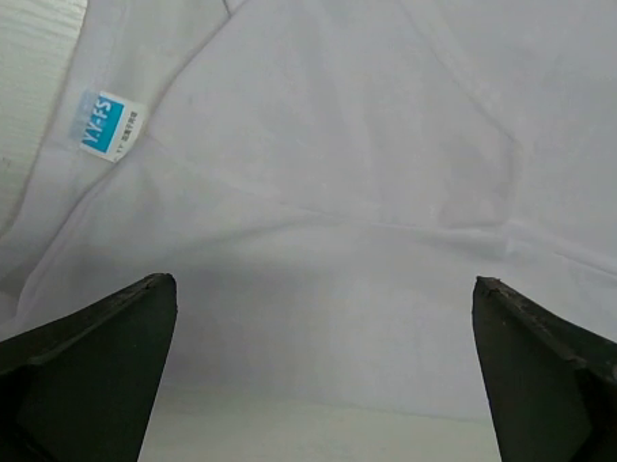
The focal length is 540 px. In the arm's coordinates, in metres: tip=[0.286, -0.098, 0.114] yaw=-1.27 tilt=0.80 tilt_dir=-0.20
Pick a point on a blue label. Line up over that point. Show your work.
Blue label: pixel (103, 120)
Spot straight below the gripper: (228, 223)
Offset right in the image ≈ -0.047 m
Offset up in the image ≈ 0.046 m
Image right, in the arm's axes = (cos(yaw), sin(yaw)) = (cos(-1.27), sin(-1.27)) = (0.296, -0.955)
Image up, in the arm's axes = (-sin(yaw), cos(yaw)) = (0.955, 0.296)
Move = offset right × image right + offset up × image up = -0.047 × (0.296, -0.955) + 0.046 × (0.955, 0.296) = (0.030, 0.059) m
Target = tip + move = (0.286, -0.098) + (0.030, 0.059) = (0.316, -0.039) m
Distance to move = √(0.030² + 0.059²) = 0.066 m
Lined up to begin with (within 0.02 m)? 0.066 ≥ 0.02, so no
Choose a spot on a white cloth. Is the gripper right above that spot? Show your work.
White cloth: pixel (518, 90)
Spot straight below the gripper: (228, 223)
Offset right in the image ≈ 0.159 m
Offset up in the image ≈ 0.062 m
Image right, in the arm's axes = (cos(yaw), sin(yaw)) = (cos(-1.27), sin(-1.27)) = (0.296, -0.955)
Image up, in the arm's axes = (-sin(yaw), cos(yaw)) = (0.955, 0.296)
Move = offset right × image right + offset up × image up = 0.159 × (0.296, -0.955) + 0.062 × (0.955, 0.296) = (0.106, -0.133) m
Target = tip + move = (0.286, -0.098) + (0.106, -0.133) = (0.392, -0.231) m
Distance to move = √(0.106² + (-0.133)²) = 0.170 m
Lined up (within 0.02 m)? 0.170 ≥ 0.02, so no
